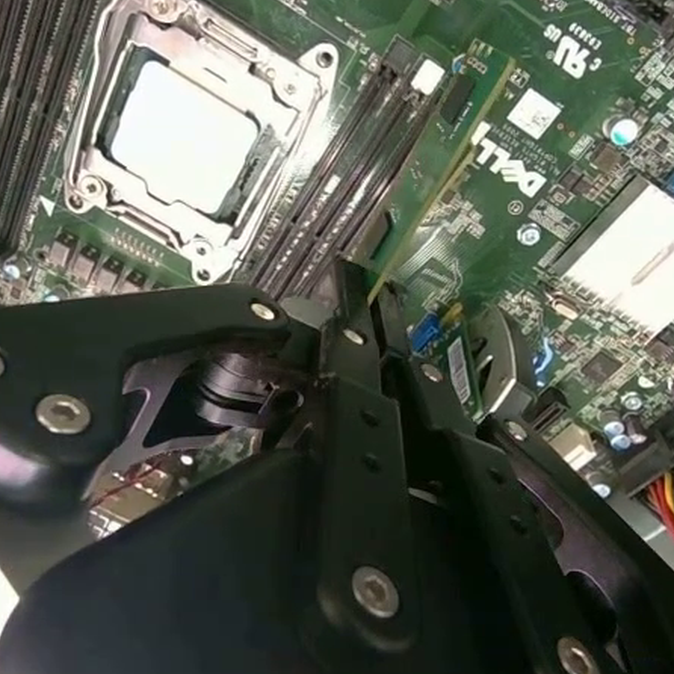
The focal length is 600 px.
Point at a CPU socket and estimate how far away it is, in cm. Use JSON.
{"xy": [197, 121], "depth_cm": 20.1}
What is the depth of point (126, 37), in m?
0.191
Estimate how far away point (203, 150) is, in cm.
20.6
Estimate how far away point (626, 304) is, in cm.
21.0
